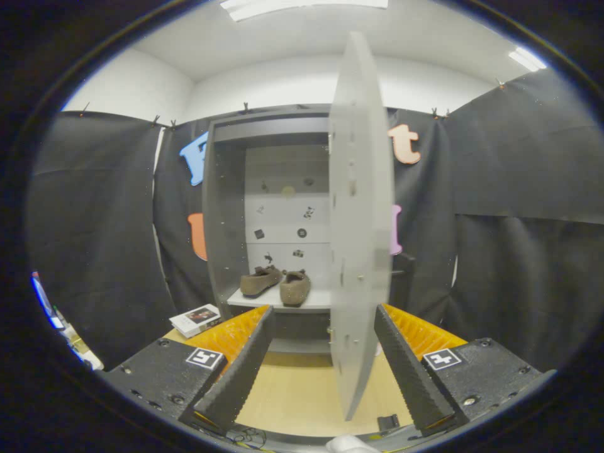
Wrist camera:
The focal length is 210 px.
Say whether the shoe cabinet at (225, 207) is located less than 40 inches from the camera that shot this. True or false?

true

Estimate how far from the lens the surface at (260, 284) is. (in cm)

roughly 61.1 centimeters

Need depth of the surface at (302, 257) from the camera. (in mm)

roughly 755 millimeters

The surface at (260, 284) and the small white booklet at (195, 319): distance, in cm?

roughly 46.2 centimeters

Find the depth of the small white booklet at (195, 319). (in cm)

roughly 74.4 centimeters

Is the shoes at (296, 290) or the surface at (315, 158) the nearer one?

the shoes at (296, 290)

